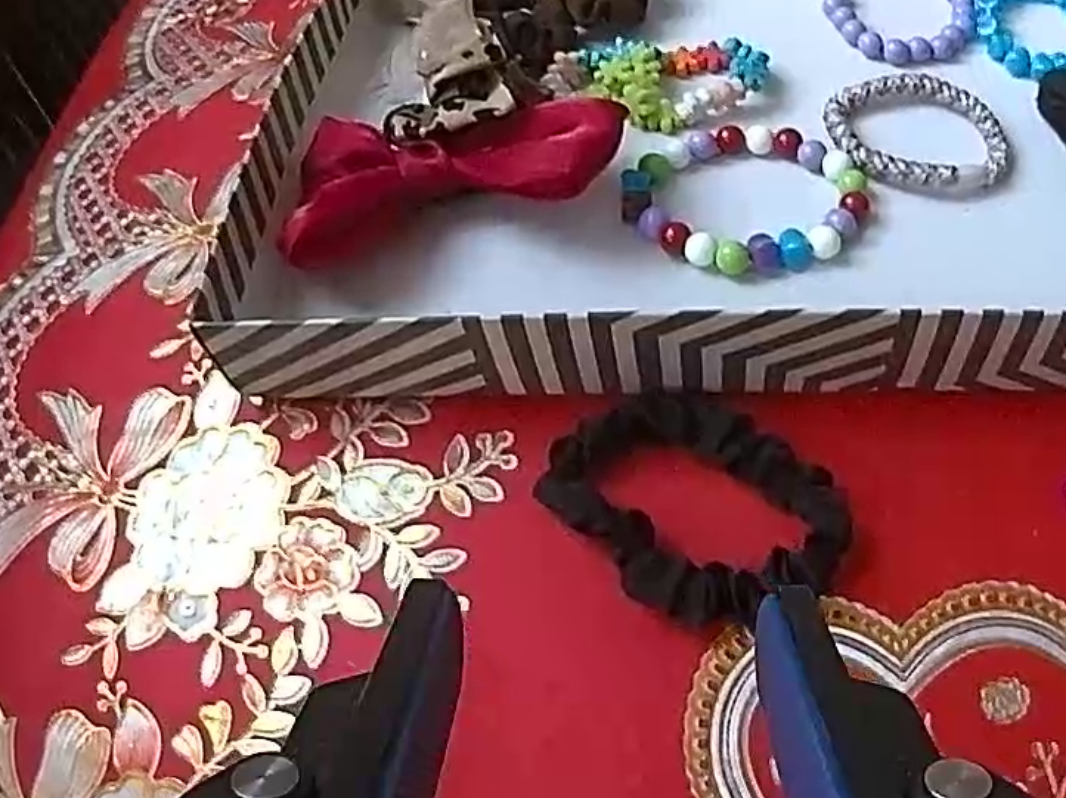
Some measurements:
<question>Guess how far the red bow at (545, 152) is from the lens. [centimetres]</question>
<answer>24.8 centimetres</answer>
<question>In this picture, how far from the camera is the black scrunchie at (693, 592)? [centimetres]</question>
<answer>20.1 centimetres</answer>
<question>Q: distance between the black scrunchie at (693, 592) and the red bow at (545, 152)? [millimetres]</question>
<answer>127 millimetres</answer>
